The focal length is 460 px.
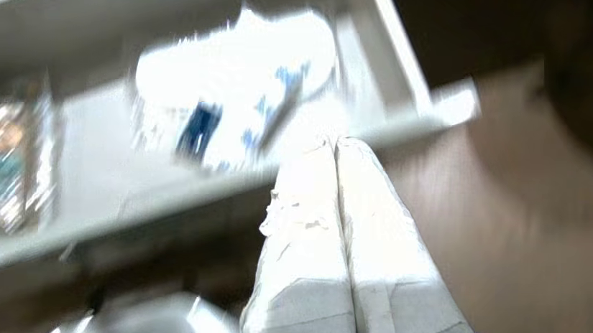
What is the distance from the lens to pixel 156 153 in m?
0.625

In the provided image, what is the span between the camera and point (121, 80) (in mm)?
647

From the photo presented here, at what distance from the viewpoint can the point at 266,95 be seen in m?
0.558

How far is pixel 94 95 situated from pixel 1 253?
0.305 m

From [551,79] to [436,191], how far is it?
1.135 feet

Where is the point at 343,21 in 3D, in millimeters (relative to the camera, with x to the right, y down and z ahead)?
(65, -195, 628)

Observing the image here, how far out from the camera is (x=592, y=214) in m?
0.931

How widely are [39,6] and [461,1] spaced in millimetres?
841

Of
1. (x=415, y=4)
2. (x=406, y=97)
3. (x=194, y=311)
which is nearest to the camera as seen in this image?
(x=406, y=97)

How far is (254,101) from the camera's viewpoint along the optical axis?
1.838ft

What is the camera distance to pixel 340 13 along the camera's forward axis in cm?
62.7

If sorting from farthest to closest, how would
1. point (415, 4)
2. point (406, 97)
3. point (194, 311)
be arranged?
point (415, 4), point (194, 311), point (406, 97)

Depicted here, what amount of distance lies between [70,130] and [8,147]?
0.258 ft

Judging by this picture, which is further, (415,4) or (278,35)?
(415,4)

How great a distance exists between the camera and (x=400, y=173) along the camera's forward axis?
0.958 metres

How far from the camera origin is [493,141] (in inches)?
37.53

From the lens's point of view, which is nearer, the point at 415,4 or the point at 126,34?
the point at 126,34

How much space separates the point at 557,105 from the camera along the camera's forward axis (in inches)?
38.01

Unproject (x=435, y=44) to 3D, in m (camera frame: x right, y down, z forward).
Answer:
(0.301, -0.263, 1.001)

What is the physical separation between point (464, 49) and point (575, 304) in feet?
1.864

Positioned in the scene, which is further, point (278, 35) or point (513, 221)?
point (513, 221)

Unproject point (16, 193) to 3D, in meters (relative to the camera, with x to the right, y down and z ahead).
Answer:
(-0.363, 0.035, 0.593)

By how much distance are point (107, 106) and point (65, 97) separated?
6.5cm
